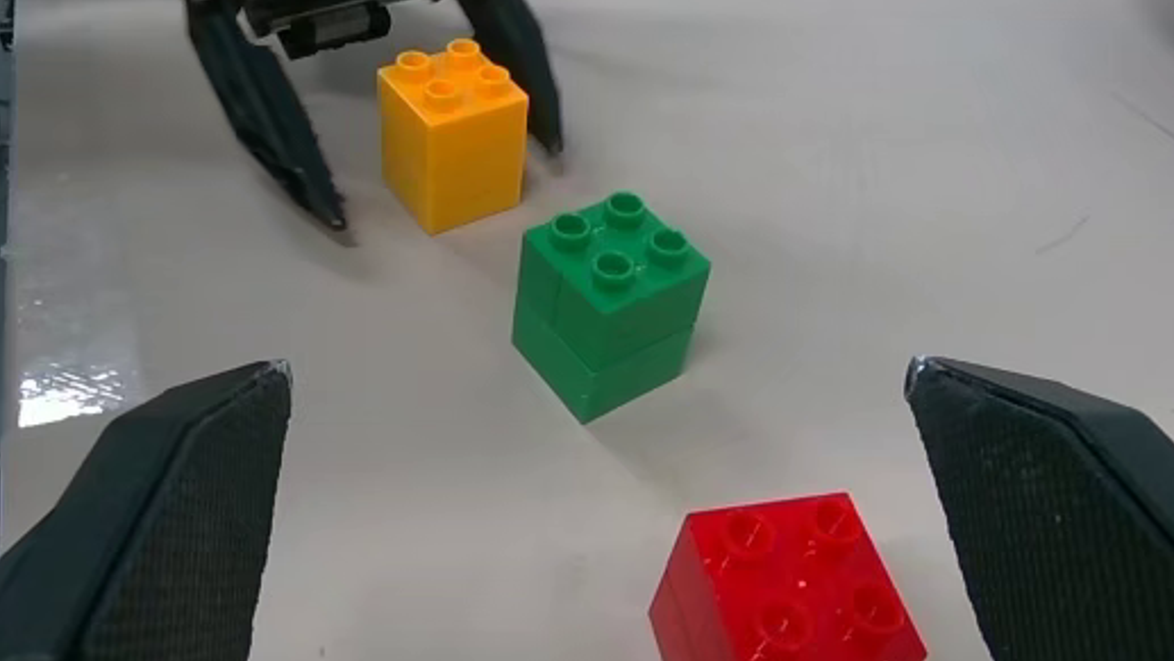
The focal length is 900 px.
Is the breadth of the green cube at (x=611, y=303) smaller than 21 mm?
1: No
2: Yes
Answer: 1
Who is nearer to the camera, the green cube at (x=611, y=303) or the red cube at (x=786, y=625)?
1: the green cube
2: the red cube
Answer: 2
